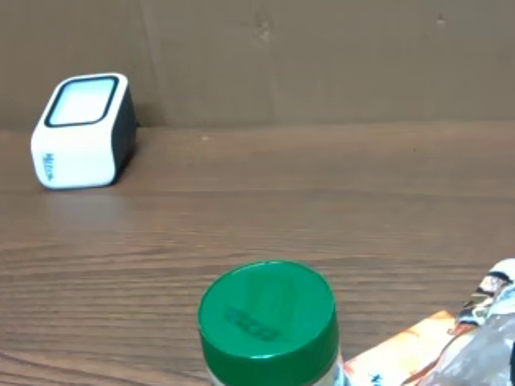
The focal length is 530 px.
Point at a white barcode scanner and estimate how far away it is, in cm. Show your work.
Pixel: (84, 128)
Endpoints: (33, 131), (134, 131)
Apparent size = 134 - 33 = 101 px
Actual size ≈ 10.8 cm
Depth = focal length · actual size / apparent size = 530 · 10.8 / 101 = 56.7 cm
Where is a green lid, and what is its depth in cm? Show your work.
Pixel: (267, 344)
Endpoints: (200, 327), (337, 327)
Apparent size = 337 - 200 = 137 px
Actual size ≈ 6.3 cm
Depth = focal length · actual size / apparent size = 530 · 6.3 / 137 = 24.4 cm
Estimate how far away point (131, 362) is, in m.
0.34
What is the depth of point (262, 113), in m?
0.66
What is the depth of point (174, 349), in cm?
34.5
